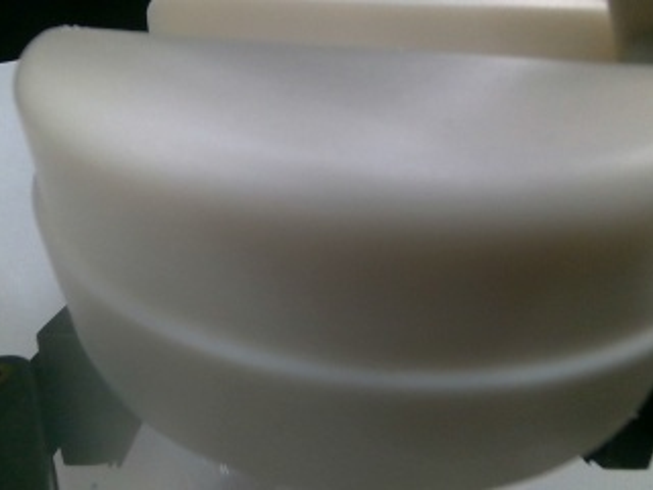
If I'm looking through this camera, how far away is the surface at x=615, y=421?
around 0.070 meters
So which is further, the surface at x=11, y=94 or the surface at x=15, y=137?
the surface at x=11, y=94
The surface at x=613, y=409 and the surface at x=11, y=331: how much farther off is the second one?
around 0.084 meters
